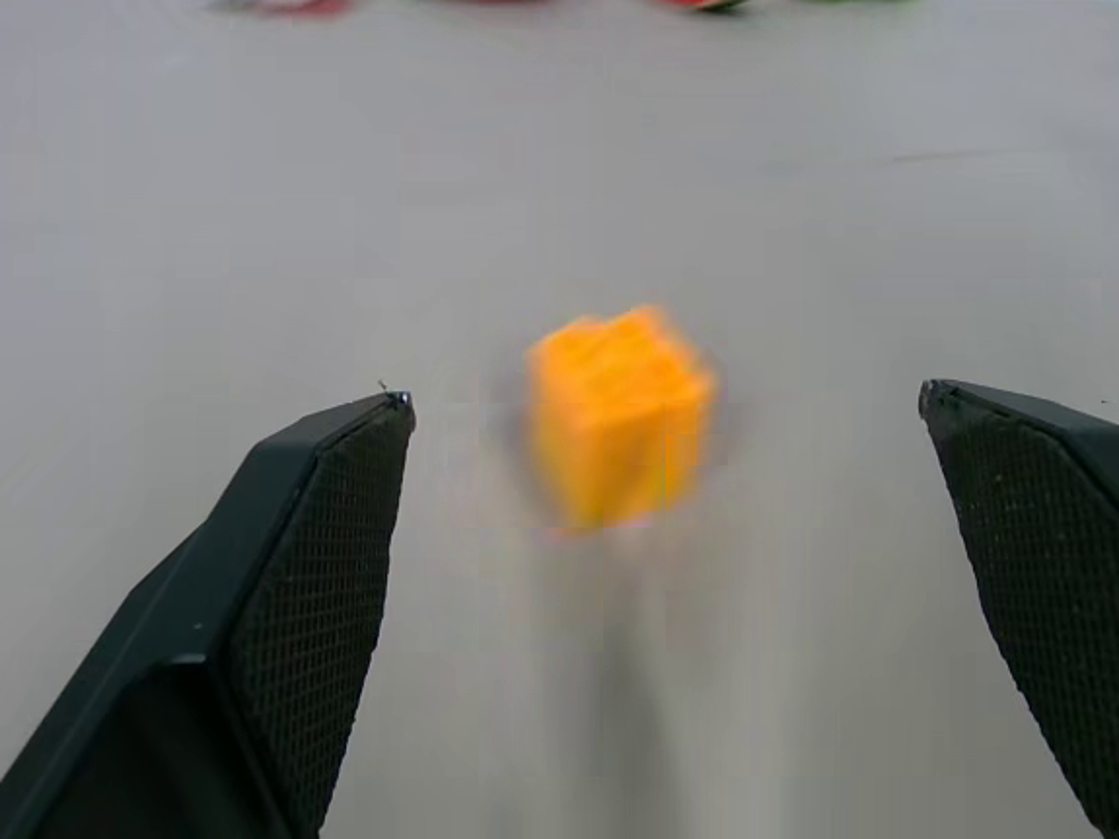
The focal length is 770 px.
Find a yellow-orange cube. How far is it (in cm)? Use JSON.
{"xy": [619, 411], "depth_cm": 16.9}
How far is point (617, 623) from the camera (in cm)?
17.8
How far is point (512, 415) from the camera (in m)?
0.22
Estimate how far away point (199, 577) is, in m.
0.06
